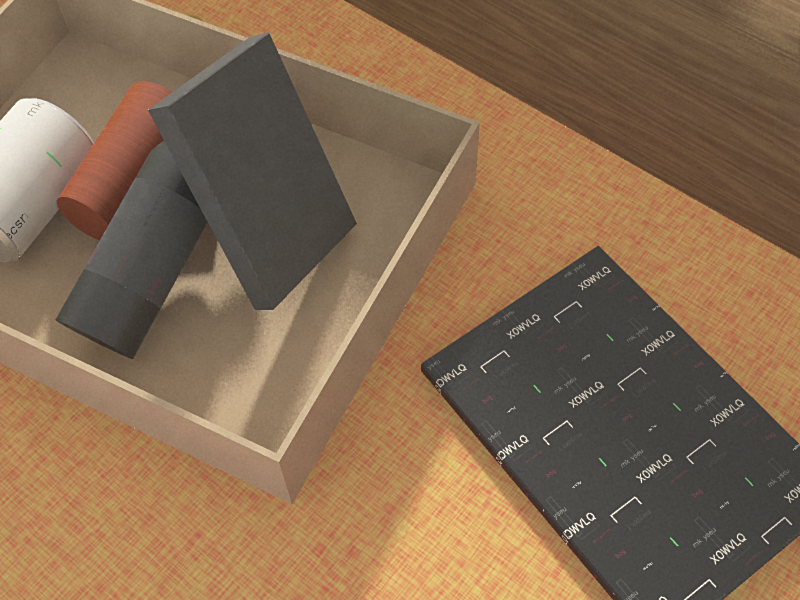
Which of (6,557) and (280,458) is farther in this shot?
(6,557)

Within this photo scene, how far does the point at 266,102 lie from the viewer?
731 mm

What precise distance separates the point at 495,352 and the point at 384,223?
145mm

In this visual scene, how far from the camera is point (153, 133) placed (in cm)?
79.0

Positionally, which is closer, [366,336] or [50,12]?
[366,336]

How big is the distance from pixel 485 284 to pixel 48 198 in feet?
1.099

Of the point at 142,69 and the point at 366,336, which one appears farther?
the point at 142,69

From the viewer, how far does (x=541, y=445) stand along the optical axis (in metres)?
0.710

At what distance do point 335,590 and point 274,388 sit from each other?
0.497 ft

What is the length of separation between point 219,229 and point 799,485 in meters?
0.424

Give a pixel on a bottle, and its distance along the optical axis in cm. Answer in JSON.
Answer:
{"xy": [136, 258], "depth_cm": 72.0}

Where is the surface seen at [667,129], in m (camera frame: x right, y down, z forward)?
(0.282, -0.180, 1.101)

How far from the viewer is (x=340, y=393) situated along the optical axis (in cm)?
70.9

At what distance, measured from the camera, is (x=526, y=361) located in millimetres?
743

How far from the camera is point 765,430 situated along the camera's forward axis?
0.713m

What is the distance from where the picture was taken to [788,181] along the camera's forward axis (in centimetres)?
104.0

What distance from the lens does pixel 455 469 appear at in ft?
2.347

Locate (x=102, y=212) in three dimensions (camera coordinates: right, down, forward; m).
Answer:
(-0.218, -0.064, 0.765)
